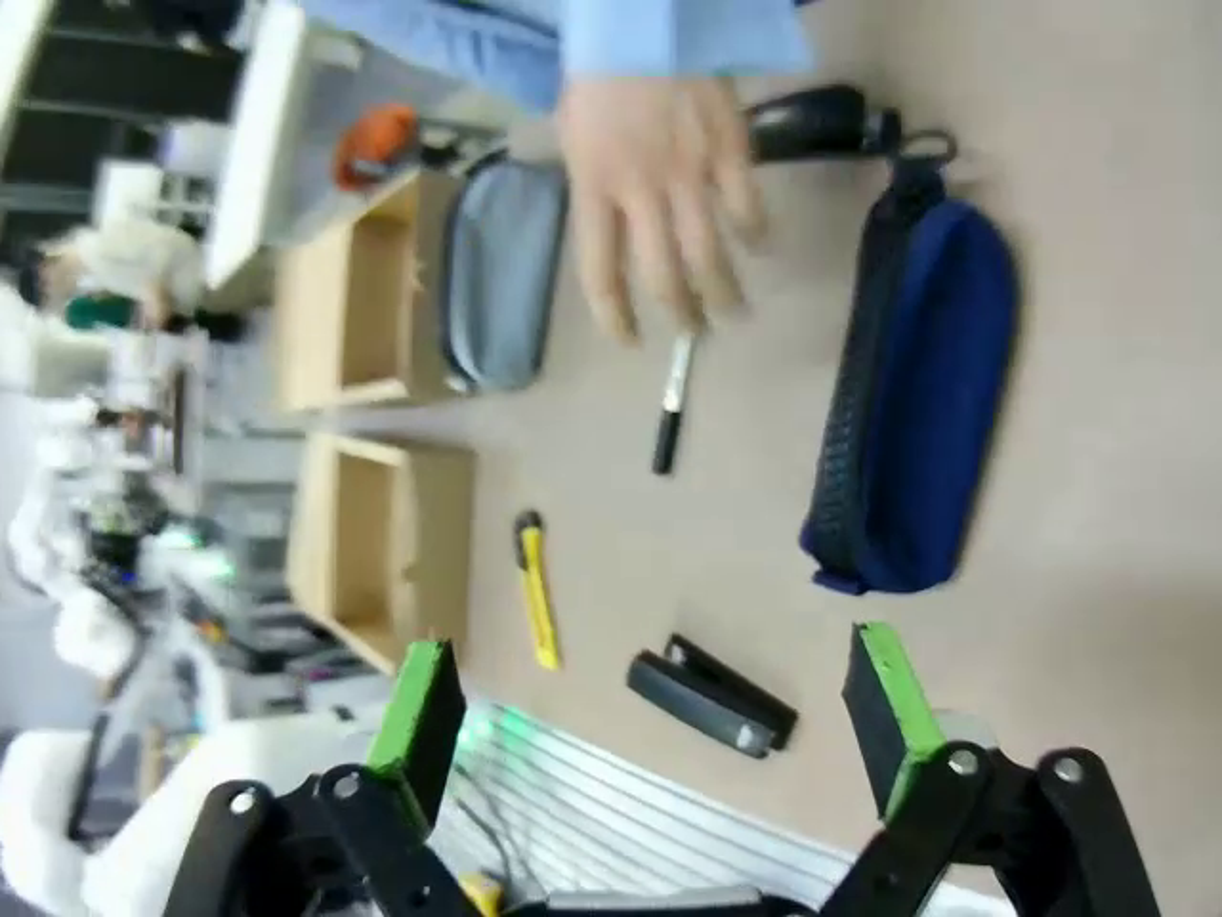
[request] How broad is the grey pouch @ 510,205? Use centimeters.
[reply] I'd say 10.2 cm.
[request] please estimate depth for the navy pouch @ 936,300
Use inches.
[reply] Roughly 12.5 in from the viewpoint.
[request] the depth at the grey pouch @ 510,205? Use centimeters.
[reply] Looks like 59.1 cm.
